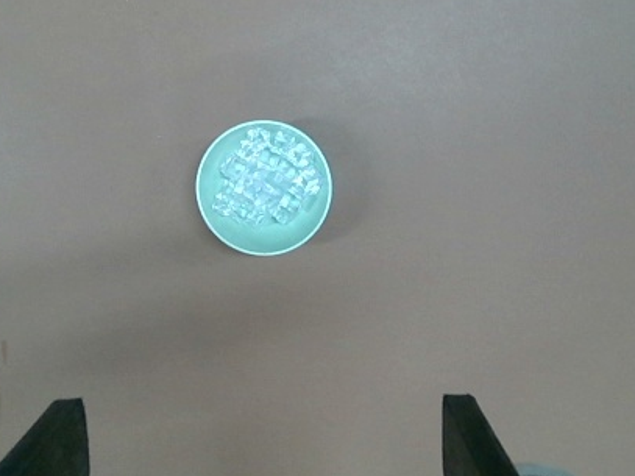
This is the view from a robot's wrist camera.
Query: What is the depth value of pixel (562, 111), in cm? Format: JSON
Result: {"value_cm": 62.6}
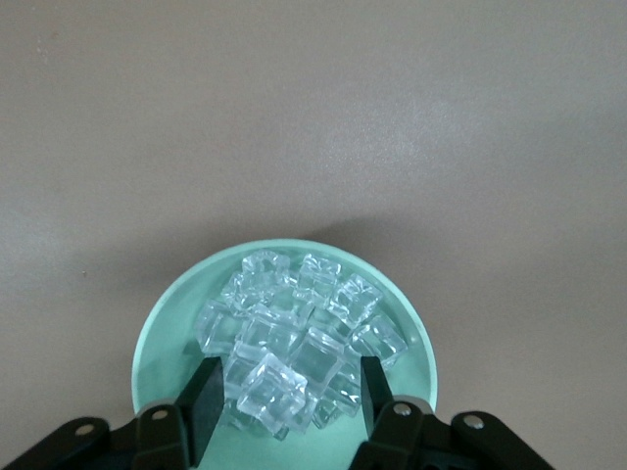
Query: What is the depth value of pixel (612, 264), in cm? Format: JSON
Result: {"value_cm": 20.9}
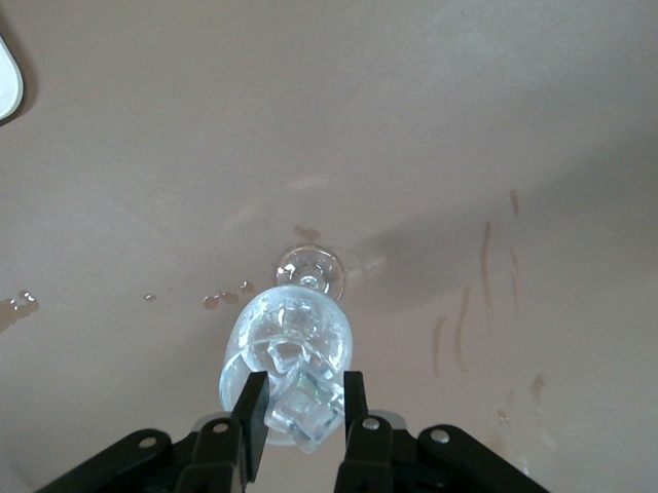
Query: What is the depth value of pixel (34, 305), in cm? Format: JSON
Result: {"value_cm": 41.3}
